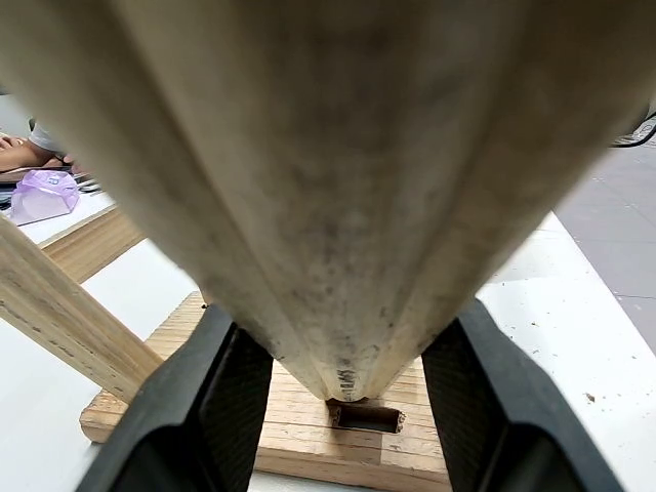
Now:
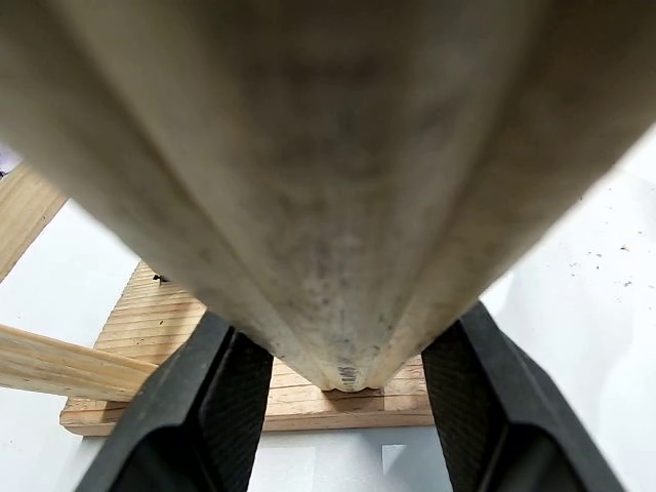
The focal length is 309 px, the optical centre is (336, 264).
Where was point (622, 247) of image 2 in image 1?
[529, 324]
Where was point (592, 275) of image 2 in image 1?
hidden
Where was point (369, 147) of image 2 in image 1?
moved
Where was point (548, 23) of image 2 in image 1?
on the gripper
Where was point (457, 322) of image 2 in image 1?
on the gripper
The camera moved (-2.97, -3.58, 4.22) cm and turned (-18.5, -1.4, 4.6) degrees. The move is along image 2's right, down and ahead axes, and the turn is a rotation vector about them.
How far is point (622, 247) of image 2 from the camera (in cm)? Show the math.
Match in image 1: (529, 324)
Lens distortion: small
With the camera's turn undone = (529, 324) rotated by (18.5, 1.4, -4.6) degrees = (539, 207)
Disparity in x = 539 − 622 = -83 px
Pixels from centre = 539 − 336 = 203 px
Depth = (focal length × move right − pixels from centre × move ahead) ÷ disparity = (309 × (-2.97) − 203 × 4.22) ÷ (-83) = (-917.73 − 856.66) ÷ (-83) = -1774.39 ÷ (-83) = 21.4 cm
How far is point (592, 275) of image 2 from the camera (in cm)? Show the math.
Match in image 1: hidden, so can't triangulate
Depth by eye ≈ 20.4 cm
